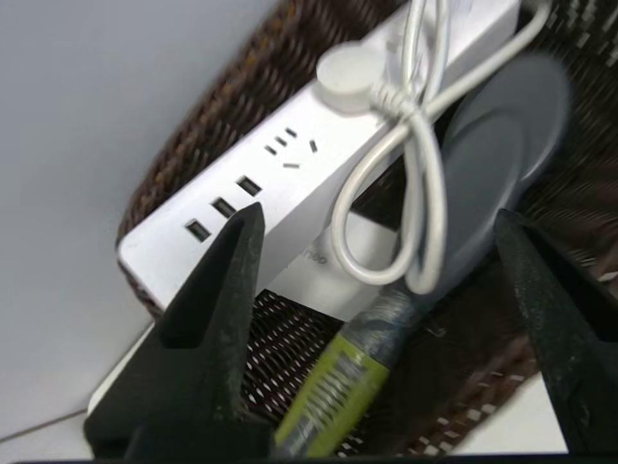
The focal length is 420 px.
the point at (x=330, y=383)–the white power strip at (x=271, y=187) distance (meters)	0.091
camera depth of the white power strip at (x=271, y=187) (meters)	0.185
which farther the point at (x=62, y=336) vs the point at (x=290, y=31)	point at (x=62, y=336)
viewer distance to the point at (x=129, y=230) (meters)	0.250
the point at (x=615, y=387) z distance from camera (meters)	0.064
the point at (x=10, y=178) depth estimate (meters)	0.199
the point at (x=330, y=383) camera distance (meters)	0.183
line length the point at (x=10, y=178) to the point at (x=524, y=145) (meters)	0.234
